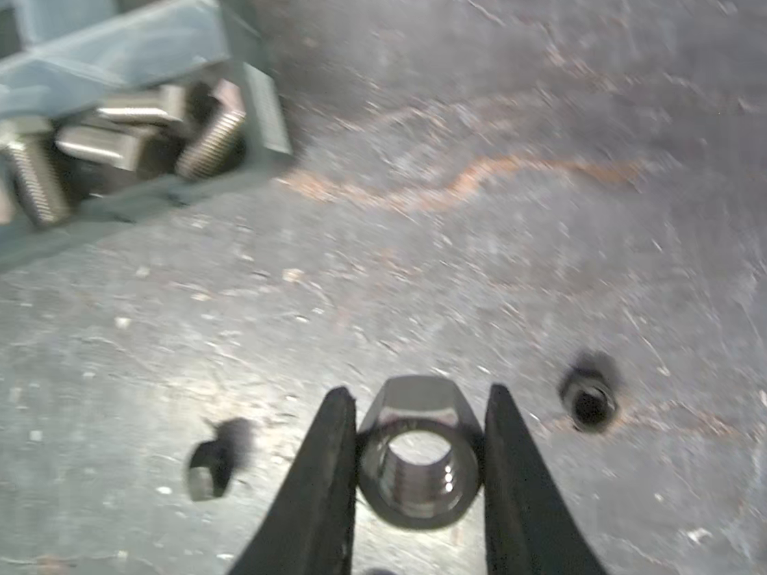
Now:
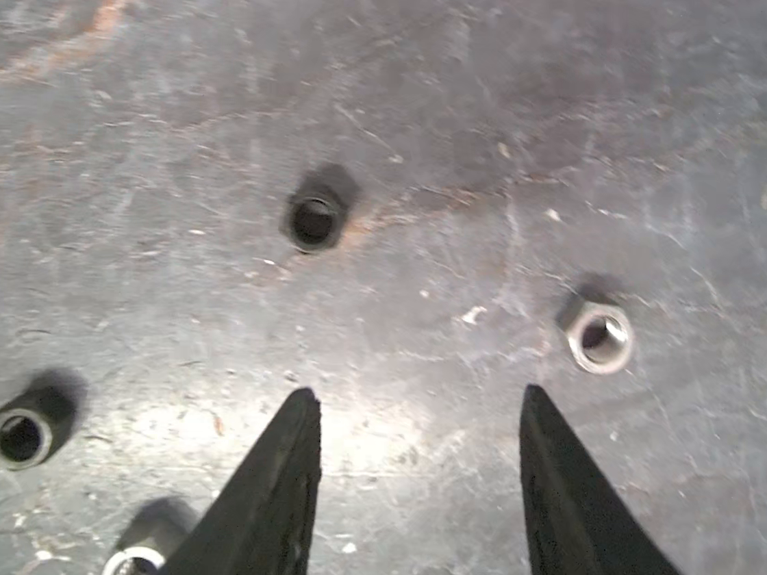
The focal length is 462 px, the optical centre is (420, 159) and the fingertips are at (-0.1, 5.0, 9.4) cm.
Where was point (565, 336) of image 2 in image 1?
out of view
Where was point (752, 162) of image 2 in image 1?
out of view
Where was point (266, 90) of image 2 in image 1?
[569, 277]
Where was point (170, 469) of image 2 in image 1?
[406, 553]
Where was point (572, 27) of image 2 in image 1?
out of view
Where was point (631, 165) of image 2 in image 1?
out of view
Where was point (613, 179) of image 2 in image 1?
out of view
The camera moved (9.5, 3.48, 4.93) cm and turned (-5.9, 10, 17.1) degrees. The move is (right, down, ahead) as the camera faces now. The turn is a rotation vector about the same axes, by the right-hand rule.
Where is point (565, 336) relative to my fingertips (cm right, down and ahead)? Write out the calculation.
Match in image 1: out of view, so can't triangulate
Depth: about 17.8 cm
Right of the camera: about 5.6 cm
Down from the camera: about 6.4 cm
From the fingertips = (right, down, depth) - fingertips = (5.6, 6.4, 17.8) - (-0.1, 5.0, 9.4) = (5.7, 1.4, 8.4) cm
If I closed now, would that point be between the fingertips? no
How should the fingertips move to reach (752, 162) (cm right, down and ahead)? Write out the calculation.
Match in image 1: out of view, so can't triangulate
Depth: about 18.1 cm
Right of the camera = (x - centre x) * depth / focal length = (752 - 420) * 18.1 / 462 = 13.0 cm
Down from the camera = (y - centre y) * depth / focal length = (162 - 159) * 18.1 / 462 = 0.1 cm
From the fingertips = (right, down, depth) - fingertips = (13.0, 0.1, 18.1) - (-0.1, 5.0, 9.4) = (13.1, -4.9, 8.7) cm
If I closed now, would that point be between the fingertips? no
